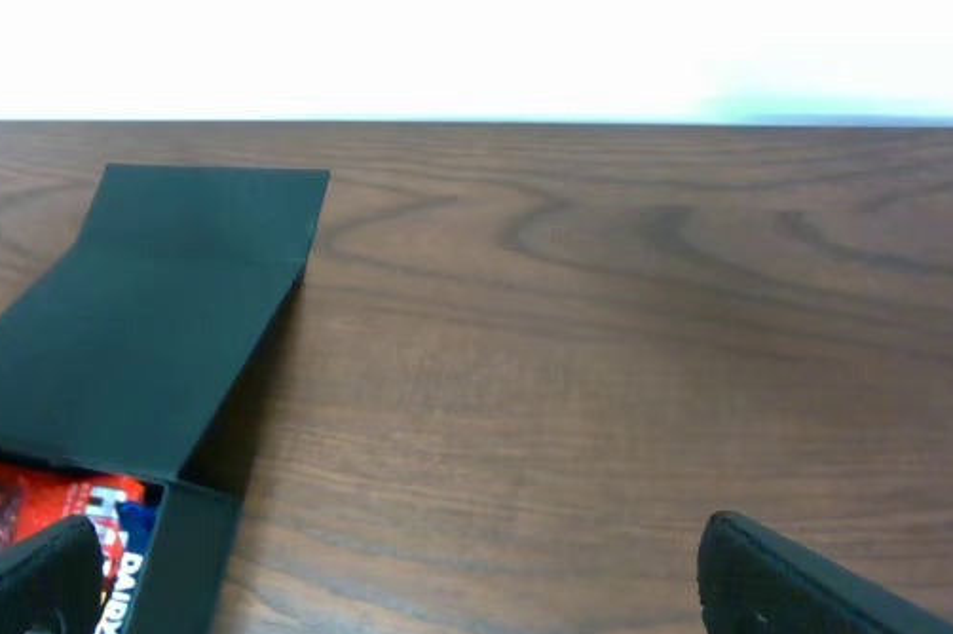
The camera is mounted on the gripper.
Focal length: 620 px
Input: Starting at the middle of the photo, does the path to the lid head away from or towards the right border?
Output: away from
Input: Which side of the image, left or right, is nearer to the lid?
Output: left
Input: Which half, bottom or top, does the blue packet at pixel 137,515 occupy after the frame is given a three-quarter turn clockwise?
Output: bottom
